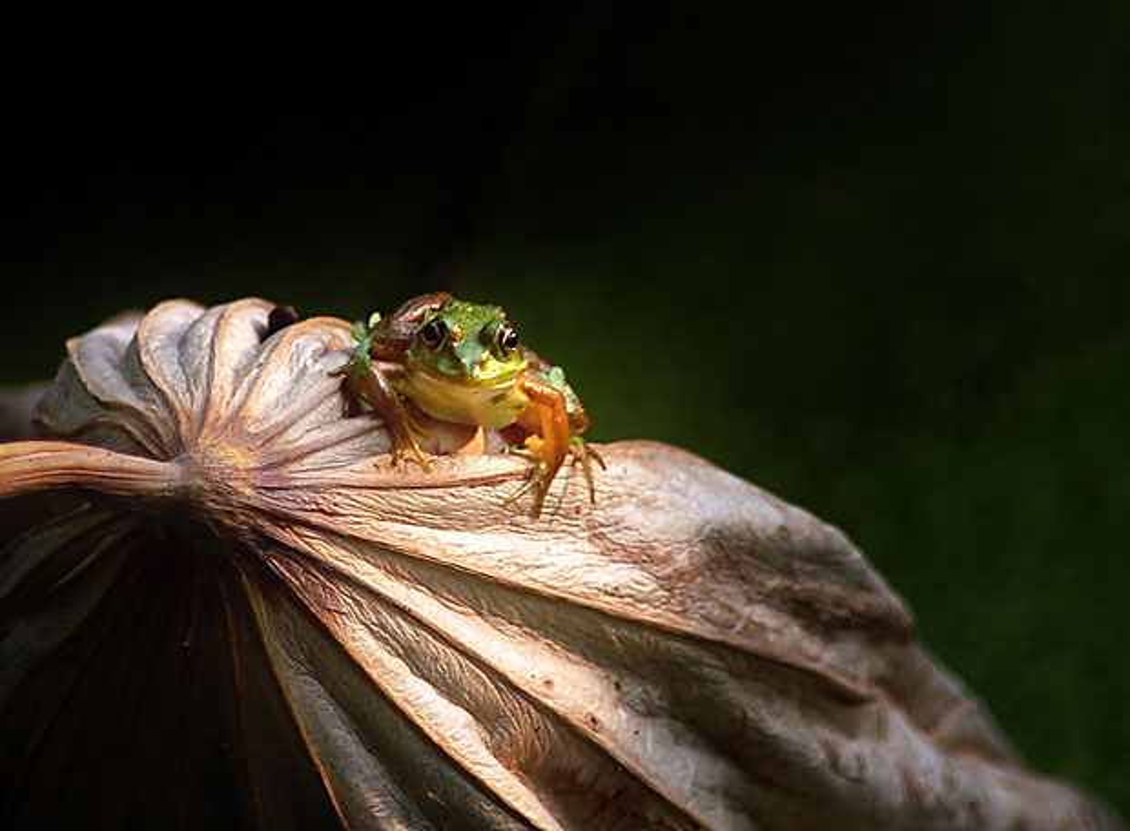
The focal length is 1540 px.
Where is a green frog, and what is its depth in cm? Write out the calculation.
Location: (469, 383)
Opposite edges: (359, 328), (602, 461)
Size in pixels = √((602 - 359)² + (461 - 328)²) = 277 px
Real size ≈ 4.2 cm
Distance = focal length × real size / size in pixels = 1540 × 4.2 / 277 = 23.4 cm
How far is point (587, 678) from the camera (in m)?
0.237
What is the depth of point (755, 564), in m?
0.261
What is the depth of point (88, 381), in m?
0.248
